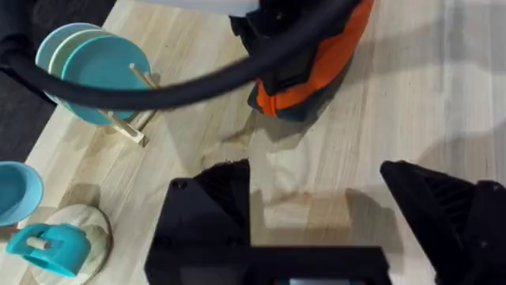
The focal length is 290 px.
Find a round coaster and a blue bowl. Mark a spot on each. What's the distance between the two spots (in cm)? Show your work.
Round coaster: pixel (97, 236), depth ≈ 34.7 cm
Blue bowl: pixel (16, 190), depth ≈ 27.8 cm
Offset in the image plane ≈ 7.8 cm
Depth offset = 34.7 - 27.8 = 6.9 cm
Straight-line distance = sqrt(offset in the image plane^2 + depth offset^2) = sqrt(7.8^2 + 6.9^2) = 10.4 cm
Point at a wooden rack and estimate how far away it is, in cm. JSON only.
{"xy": [125, 128], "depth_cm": 36.7}
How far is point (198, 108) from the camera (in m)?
0.409
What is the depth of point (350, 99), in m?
0.382
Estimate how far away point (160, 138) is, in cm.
39.9
